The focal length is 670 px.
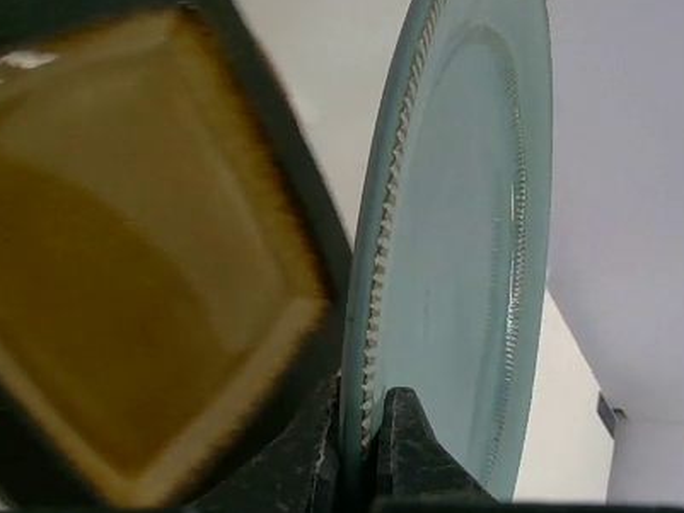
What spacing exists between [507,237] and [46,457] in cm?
17.8

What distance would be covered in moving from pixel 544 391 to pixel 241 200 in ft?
1.81

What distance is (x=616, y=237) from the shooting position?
2.272 ft

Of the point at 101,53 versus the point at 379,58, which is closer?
the point at 101,53

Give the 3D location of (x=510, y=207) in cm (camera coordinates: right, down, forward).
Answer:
(6.5, -1.9, 25.5)

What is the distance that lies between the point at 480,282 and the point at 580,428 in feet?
2.27

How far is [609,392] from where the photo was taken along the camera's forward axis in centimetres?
98.3

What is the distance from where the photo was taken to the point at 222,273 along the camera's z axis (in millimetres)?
288

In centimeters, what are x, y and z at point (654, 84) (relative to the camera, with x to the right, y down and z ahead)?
(24.9, -13.8, 52.8)

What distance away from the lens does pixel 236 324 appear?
0.951 feet

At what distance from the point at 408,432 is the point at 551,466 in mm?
721

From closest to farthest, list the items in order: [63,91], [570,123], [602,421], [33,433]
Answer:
[33,433]
[63,91]
[570,123]
[602,421]

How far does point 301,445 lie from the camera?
102 millimetres

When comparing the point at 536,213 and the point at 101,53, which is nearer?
the point at 101,53

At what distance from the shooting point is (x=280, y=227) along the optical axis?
1.035ft

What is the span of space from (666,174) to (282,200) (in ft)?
1.42

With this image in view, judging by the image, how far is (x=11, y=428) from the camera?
0.687 feet

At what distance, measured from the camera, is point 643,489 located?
95.4cm

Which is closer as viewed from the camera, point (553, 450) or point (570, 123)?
point (570, 123)

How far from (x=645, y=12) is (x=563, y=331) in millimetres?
418

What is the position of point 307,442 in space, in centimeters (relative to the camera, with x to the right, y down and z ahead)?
(-0.5, 2.9, 10.4)

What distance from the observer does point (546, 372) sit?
2.468 feet

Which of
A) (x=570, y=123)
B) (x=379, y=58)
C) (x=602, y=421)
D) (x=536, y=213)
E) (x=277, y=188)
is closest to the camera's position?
(x=536, y=213)
